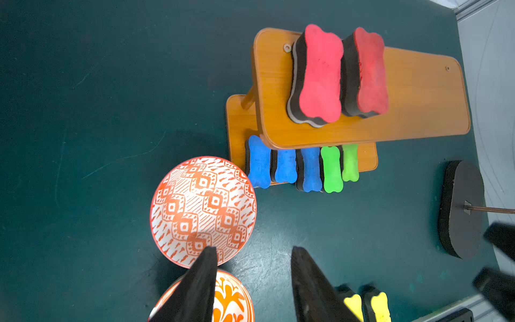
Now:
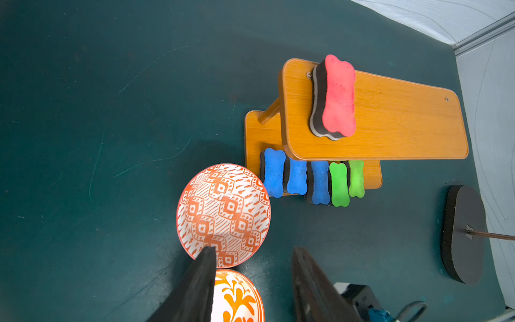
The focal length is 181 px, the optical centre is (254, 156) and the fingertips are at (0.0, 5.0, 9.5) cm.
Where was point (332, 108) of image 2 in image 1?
[313, 89]
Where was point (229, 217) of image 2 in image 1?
[214, 212]
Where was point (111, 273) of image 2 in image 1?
[89, 280]
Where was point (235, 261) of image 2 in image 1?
[220, 260]
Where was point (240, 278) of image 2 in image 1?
[227, 276]
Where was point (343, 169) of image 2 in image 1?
[336, 152]
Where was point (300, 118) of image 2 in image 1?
[278, 100]
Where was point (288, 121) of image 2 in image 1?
[263, 105]
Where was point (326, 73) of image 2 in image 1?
[306, 48]
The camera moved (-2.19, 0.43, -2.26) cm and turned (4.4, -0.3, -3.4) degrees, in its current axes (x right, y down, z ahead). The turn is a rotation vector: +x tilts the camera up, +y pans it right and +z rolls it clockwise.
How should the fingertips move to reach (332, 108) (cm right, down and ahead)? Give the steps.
Match in image 1: (313, 89)
Lens distortion: small
Corrected for the turn = (313, 89) rotated by (-4.4, 0.3, 3.4) degrees = (316, 108)
Parallax in x = 316 - 332 = -16 px
Pixels from centre = 316 - 254 = 62 px
Depth = (focal length * move right - pixels from centre * move ahead) / parallax = (181 * (-2.19) - 62 * (-2.26)) / (-16) = (-396.39 - (-140.12)) / (-16) = -256.27 / (-16) = 16.0 cm
Right of the camera: about 6.9 cm
Down from the camera: about -4.0 cm
Offset = (right, down, depth) - fingertips = (6.9, -4.0, 16.0) - (0.0, 5.0, 9.5) = (6.9, -9.0, 6.5) cm
Between the fingers? no
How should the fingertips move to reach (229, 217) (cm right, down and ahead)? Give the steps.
Match in image 1: (214, 212)
Lens distortion: small
Corrected for the turn = (214, 212) rotated by (-4.4, 0.3, 3.4) degrees = (210, 225)
Parallax in x = 210 - 229 = -19 px
Pixels from centre = 210 - 254 = -44 px
Depth = (focal length * move right - pixels from centre * move ahead) / parallax = (181 * (-2.19) - (-44) * (-2.26)) / (-19) = (-396.39 - 99.44) / (-19) = -495.83 / (-19) = 26.1 cm
Right of the camera: about -3.6 cm
Down from the camera: about 8.3 cm
Offset = (right, down, depth) - fingertips = (-3.6, 8.3, 26.1) - (0.0, 5.0, 9.5) = (-3.6, 3.3, 16.6) cm
Between the fingers? no
